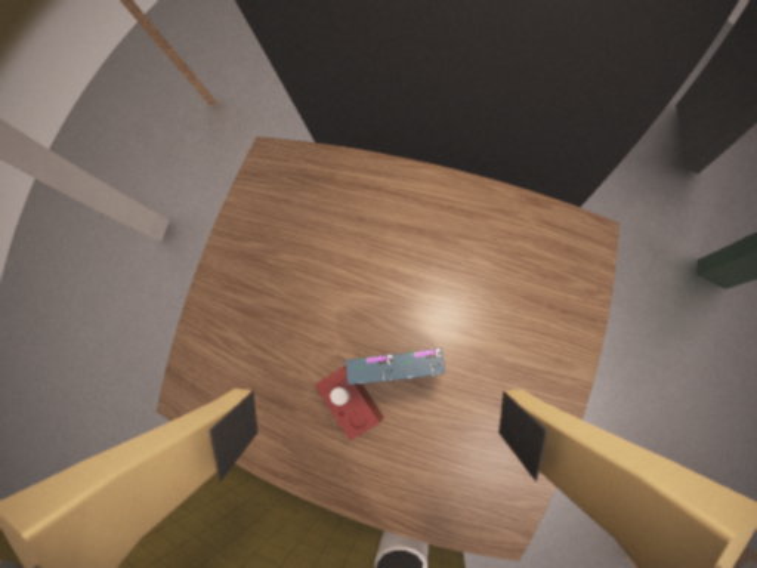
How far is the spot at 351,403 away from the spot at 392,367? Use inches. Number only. 6
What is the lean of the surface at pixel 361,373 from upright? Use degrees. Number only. 90
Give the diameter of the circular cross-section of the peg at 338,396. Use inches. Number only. 1
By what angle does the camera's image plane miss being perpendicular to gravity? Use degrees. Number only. 15
